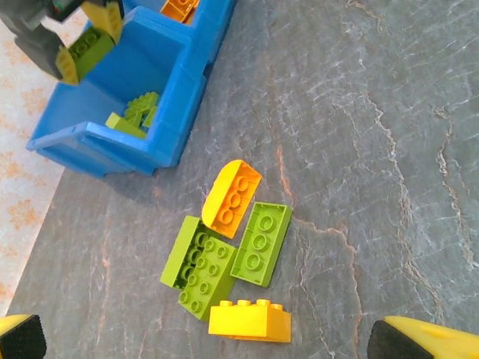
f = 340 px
Pick the one closer to the gripper's fingertips: the blue bin near 164,56 or the small orange plastic brick near 236,183?
the small orange plastic brick
Is the claw currently positioned left of the green brick near 269,222? (yes/no)
yes
If someone dragged the blue bin near 164,56 to the green brick near 269,222, would that drag bring the object closer to the camera or farther from it?
closer
